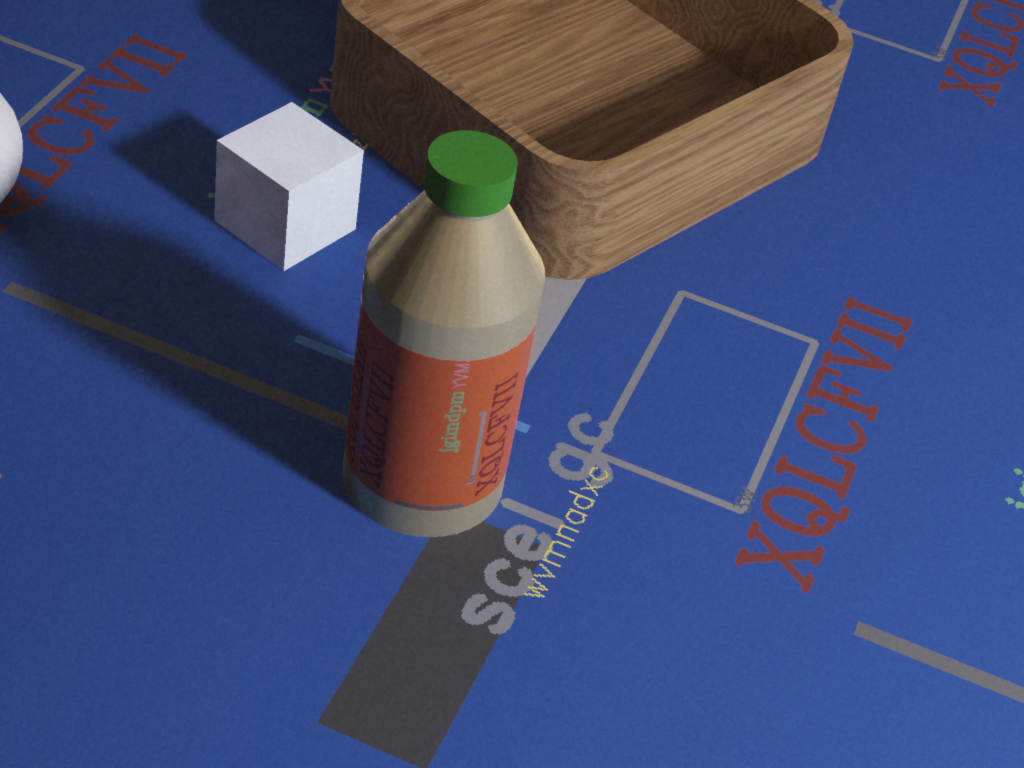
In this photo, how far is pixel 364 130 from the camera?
848 millimetres

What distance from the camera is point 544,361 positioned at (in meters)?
0.762

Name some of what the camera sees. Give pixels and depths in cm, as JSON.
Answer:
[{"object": "cube", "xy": [287, 185], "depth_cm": 75.1}]

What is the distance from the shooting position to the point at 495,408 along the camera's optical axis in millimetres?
645

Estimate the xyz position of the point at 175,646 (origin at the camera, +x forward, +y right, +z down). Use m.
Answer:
(0.631, -0.118, 0.092)

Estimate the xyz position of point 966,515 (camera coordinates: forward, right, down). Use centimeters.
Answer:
(73.1, 18.5, 5.3)

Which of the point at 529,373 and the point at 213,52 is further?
the point at 213,52

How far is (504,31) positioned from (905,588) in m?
0.383

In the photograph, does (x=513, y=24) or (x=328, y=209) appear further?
(x=513, y=24)

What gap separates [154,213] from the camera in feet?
2.607

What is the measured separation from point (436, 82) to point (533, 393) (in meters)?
0.150

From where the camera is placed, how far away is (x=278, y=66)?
0.886 m

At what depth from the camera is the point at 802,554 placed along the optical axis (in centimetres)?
70.4

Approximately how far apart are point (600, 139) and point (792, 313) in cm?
13.8

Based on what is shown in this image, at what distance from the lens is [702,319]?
0.795 meters

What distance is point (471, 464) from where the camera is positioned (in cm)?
66.0

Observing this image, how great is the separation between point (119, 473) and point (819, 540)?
0.273 metres

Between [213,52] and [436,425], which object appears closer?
[436,425]
